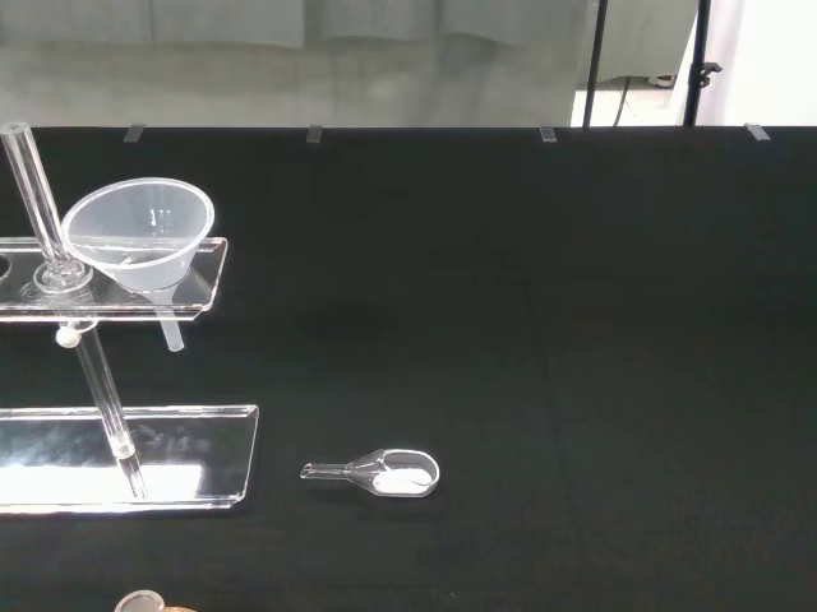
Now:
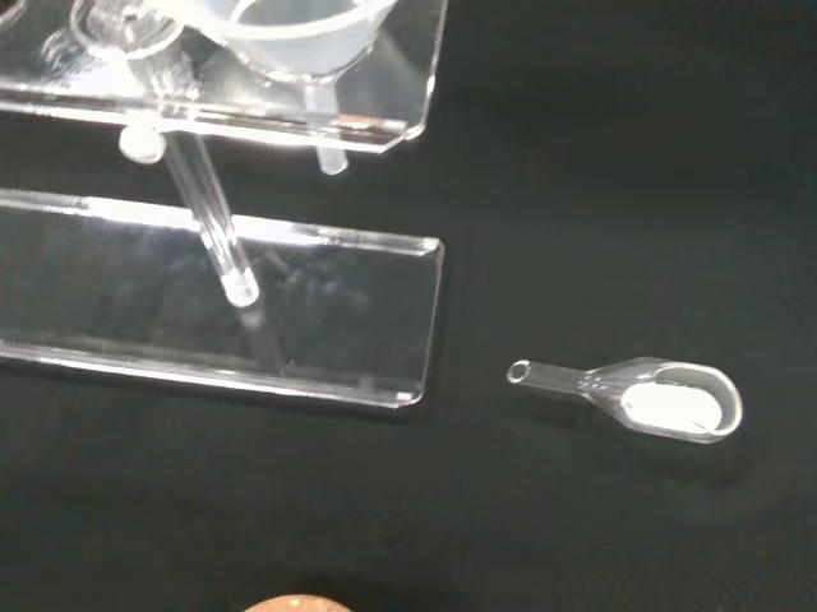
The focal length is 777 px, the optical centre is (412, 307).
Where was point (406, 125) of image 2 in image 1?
[202, 305]
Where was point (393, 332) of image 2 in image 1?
[226, 462]
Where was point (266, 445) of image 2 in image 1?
[140, 539]
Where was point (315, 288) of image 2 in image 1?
[173, 442]
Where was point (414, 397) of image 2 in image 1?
[239, 496]
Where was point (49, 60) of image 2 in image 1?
[23, 295]
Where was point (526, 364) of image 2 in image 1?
[310, 465]
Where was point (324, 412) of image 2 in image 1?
[180, 515]
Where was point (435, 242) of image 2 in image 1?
[254, 407]
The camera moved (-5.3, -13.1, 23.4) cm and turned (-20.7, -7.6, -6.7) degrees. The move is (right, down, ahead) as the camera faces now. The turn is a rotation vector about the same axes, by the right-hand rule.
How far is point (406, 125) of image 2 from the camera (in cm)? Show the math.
Same point in image 1: (202, 305)
Lens distortion: small
With the camera's turn undone = (202, 305) rotated by (20.7, 7.6, 6.7) degrees = (318, -5)
Shift in y = -5 − 125 = -130 px
Pixels from centre = -5 − 307 = -312 px
Depth = (focal length × move down − pixels from centre × move ahead) / shift = (777 × (-13.1) − (-312) × 23.4) / (-130) = (-10178.7 − (-7300.8)) / (-130) = -2877.9 / (-130) = 22.1 cm
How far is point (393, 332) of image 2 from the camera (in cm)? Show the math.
Same point in image 1: (226, 462)
Lens distortion: small
With the camera's turn undone = (226, 462) rotated by (20.7, 7.6, 6.7) degrees = (333, 162)
Shift in y = 162 − 332 = -170 px
Pixels from centre = 162 − 307 = -145 px
Depth = (focal length × move down − pixels from centre × move ahead) / shift = (777 × (-13.1) − (-145) × 23.4) / (-170) = (-10178.7 − (-3393)) / (-170) = -6785.7 / (-170) = 39.9 cm
